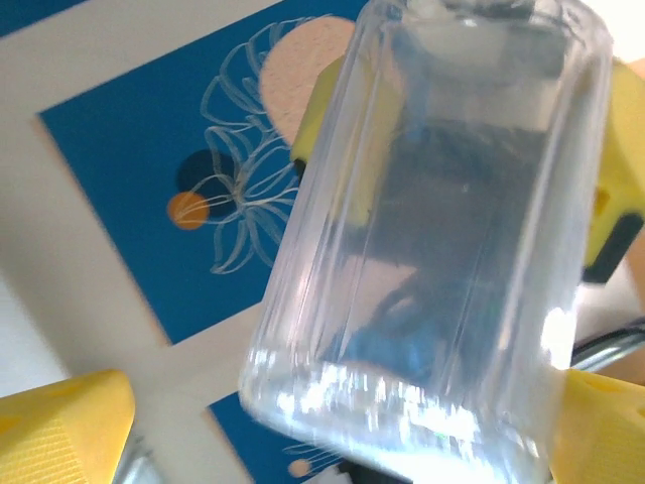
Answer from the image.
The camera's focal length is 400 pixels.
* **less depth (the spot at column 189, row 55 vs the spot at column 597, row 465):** The spot at column 597, row 465
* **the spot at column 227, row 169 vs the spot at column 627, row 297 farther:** The spot at column 627, row 297
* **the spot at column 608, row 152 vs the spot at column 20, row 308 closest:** The spot at column 608, row 152
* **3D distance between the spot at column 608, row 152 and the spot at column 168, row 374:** 70.9 cm
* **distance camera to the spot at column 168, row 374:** 66.7 cm
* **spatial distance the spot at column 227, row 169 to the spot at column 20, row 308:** 35.9 cm
